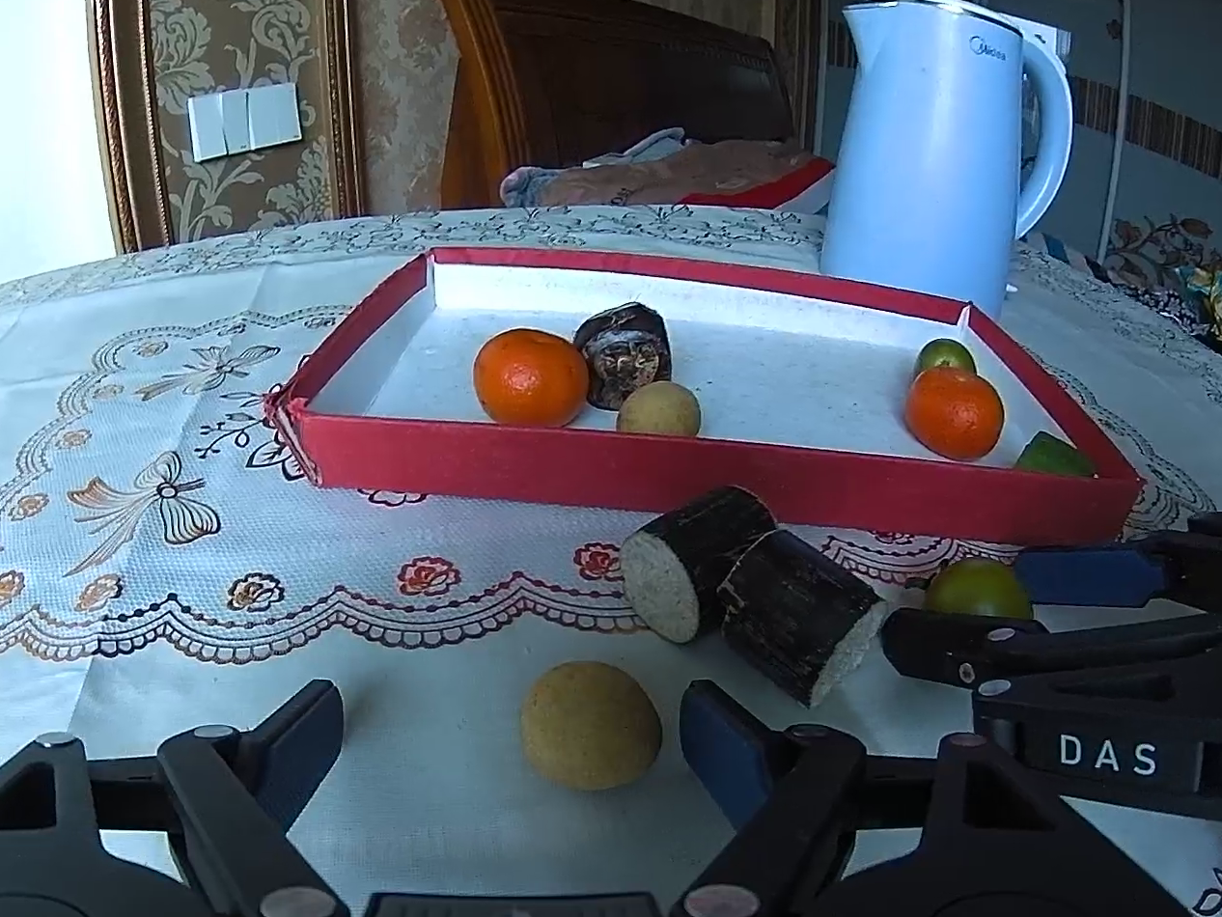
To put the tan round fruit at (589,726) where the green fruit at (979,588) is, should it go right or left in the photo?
right

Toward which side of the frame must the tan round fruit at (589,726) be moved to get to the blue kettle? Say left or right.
right

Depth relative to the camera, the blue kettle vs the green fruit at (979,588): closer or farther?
farther

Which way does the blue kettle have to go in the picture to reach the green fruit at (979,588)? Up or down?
down

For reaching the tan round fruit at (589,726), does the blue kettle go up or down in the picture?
down

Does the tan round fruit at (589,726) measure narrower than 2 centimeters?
No

